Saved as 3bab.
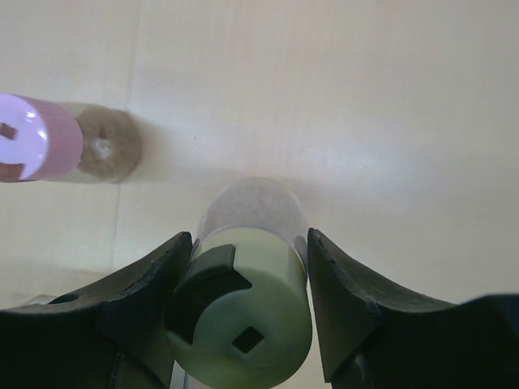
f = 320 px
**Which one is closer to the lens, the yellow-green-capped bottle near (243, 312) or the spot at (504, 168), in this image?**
the yellow-green-capped bottle near (243, 312)

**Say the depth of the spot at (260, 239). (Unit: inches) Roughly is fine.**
approx. 5 inches

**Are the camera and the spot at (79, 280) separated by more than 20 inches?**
no

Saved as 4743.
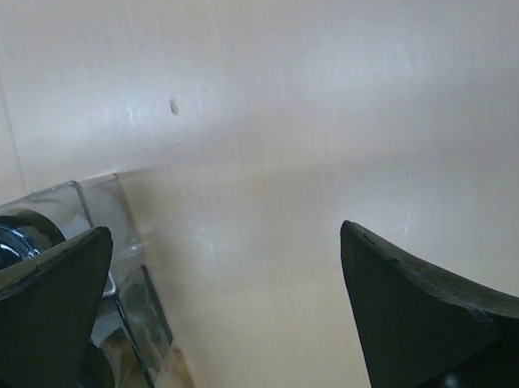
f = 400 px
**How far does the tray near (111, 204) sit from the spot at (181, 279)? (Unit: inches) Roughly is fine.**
approx. 3 inches

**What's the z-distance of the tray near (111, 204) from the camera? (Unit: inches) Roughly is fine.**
approx. 11 inches

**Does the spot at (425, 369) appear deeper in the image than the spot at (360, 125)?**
no

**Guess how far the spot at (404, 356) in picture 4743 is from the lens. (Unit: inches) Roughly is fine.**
approx. 4 inches

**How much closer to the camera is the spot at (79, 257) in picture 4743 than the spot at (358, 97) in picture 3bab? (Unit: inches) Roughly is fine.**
5 inches

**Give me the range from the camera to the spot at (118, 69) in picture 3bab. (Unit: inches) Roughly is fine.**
approx. 10 inches

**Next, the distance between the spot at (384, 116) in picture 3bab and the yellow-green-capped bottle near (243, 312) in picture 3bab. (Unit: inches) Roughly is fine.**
approx. 8 inches

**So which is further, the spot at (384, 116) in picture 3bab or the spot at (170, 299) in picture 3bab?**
the spot at (384, 116) in picture 3bab

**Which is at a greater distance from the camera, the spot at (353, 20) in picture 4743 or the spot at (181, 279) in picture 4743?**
the spot at (181, 279) in picture 4743

